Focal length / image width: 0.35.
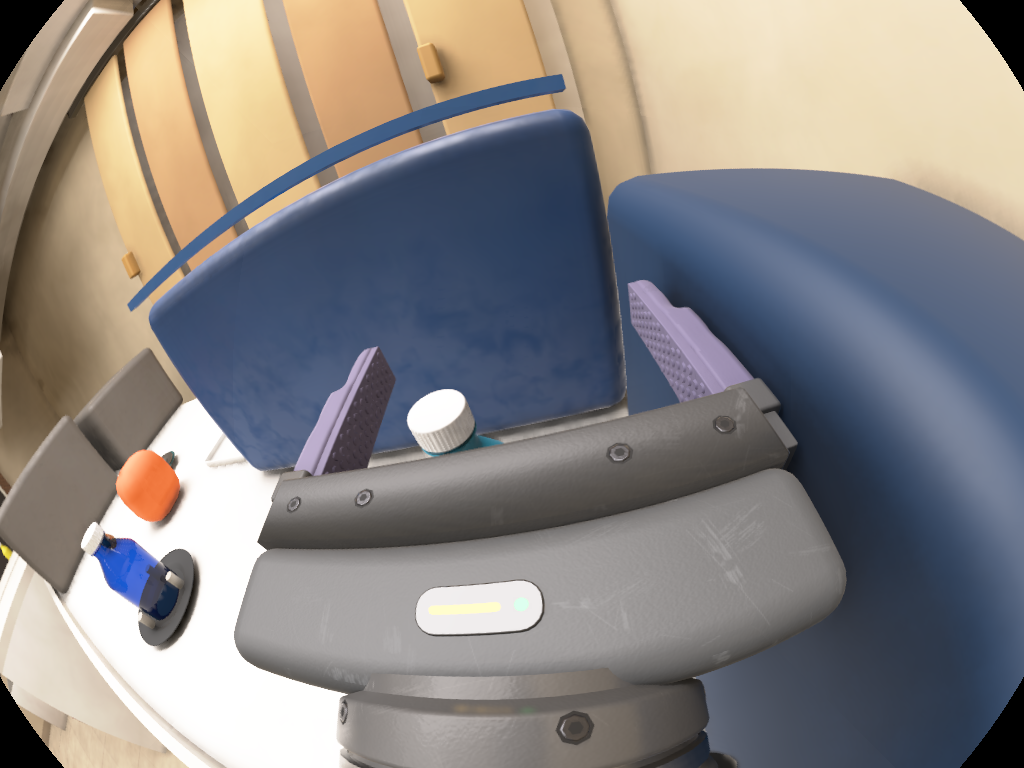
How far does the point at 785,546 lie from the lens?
36 mm

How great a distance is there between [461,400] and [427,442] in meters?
0.028

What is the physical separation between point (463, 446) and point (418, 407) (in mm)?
33

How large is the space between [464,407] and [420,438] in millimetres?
28

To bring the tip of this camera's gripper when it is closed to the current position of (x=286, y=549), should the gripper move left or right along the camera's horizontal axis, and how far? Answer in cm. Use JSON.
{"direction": "left", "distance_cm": 4.5}

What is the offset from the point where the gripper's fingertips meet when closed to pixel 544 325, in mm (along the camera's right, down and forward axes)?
(34, -32, 174)

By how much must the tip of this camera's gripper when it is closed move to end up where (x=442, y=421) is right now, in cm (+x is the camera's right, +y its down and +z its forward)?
(-3.1, 4.1, 2.5)

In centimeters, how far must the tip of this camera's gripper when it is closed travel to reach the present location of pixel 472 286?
16.5

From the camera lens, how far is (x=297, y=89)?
0.637 m

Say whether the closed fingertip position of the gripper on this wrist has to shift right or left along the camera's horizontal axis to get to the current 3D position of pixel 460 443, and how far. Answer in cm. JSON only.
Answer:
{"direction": "left", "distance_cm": 2.3}

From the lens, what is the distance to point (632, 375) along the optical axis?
10.10 inches

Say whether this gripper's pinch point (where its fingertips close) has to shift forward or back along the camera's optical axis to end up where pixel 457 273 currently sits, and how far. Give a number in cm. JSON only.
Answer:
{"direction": "forward", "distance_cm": 14.1}

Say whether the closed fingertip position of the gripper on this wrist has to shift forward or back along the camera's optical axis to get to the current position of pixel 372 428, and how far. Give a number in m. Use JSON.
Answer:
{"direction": "back", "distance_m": 0.021}

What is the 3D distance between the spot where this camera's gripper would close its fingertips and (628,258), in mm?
93

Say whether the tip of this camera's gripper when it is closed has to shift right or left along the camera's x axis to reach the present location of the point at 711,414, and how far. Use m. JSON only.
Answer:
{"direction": "right", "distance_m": 0.041}

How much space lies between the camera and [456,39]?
0.539m

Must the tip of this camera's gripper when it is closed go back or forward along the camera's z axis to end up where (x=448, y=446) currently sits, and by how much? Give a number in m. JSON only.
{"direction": "forward", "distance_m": 0.029}

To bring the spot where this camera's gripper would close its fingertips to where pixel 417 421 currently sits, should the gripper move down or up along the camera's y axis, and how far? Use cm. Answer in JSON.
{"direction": "down", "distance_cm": 4.2}

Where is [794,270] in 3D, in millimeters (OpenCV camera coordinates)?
(70, -28, 66)

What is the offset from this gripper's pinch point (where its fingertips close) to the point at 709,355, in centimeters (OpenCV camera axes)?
(5.9, 1.4, -6.1)
